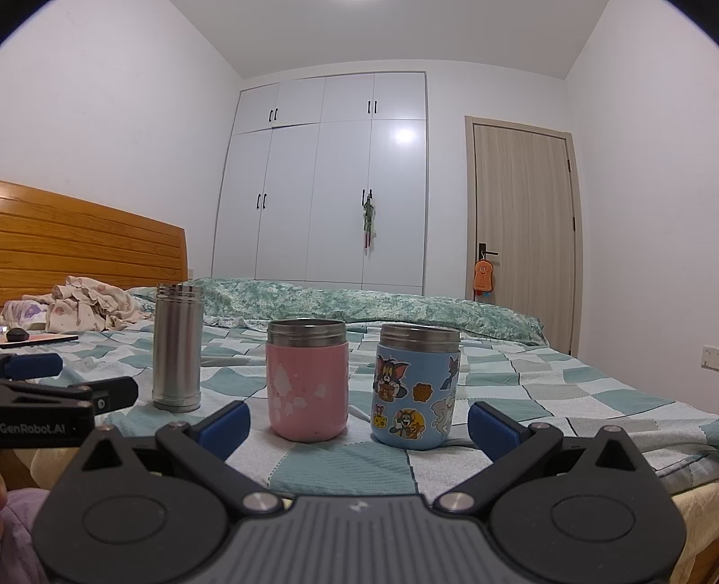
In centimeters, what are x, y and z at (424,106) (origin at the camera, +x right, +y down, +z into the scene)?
(50.9, -173.9, 221.9)

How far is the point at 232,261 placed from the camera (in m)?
2.542

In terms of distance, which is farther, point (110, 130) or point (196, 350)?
point (110, 130)

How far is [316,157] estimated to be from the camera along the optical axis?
7.813ft

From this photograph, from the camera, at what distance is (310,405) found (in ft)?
0.973

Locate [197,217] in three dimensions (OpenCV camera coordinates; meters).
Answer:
(-1.276, -0.833, 2.290)

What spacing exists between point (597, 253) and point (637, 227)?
0.541 meters

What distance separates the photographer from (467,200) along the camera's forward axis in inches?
87.64

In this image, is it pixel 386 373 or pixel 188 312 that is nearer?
pixel 386 373

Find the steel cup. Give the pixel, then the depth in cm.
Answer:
(178,355), 34.2 cm

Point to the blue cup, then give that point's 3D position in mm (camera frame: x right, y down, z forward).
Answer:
(416, 389), at (49, 57, 287)

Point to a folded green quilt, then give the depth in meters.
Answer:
[360, 306], 1.225 meters

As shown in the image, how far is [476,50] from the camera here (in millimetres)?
1951

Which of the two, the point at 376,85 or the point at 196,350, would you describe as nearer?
the point at 196,350

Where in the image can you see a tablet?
[38,340]

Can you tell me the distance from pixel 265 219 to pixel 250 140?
787 millimetres

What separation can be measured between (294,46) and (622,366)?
3.412 meters

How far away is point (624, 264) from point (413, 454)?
2115 millimetres

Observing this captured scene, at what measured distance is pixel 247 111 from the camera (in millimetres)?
2453

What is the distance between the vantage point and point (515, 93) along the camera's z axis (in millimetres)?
2080

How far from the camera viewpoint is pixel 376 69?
7.389ft

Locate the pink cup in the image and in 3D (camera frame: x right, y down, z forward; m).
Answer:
(308, 380), at (-0.047, 0.050, 0.296)
